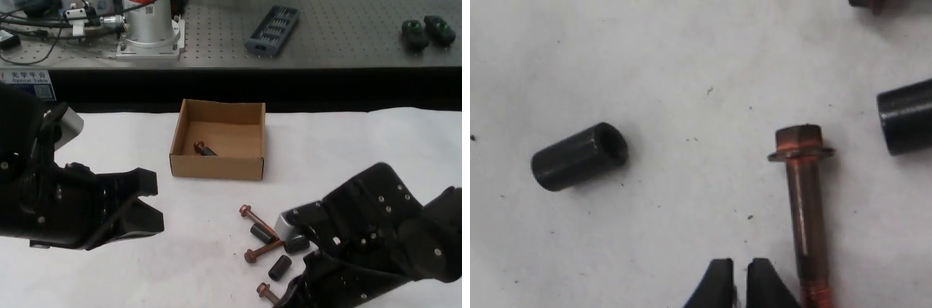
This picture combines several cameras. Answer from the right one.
Measure the width of the short black sleeve at (580, 157) from the image. Give it in m. A rough figure will do.
=> ~0.02 m
Who is nearer to the camera, the copper-coloured bolt at (805, 215) or the short black sleeve at (580, 157)?
=> the copper-coloured bolt
How long would the short black sleeve at (580, 157) be if I held it up to a ruler in m? A rough figure will do.
=> ~0.04 m
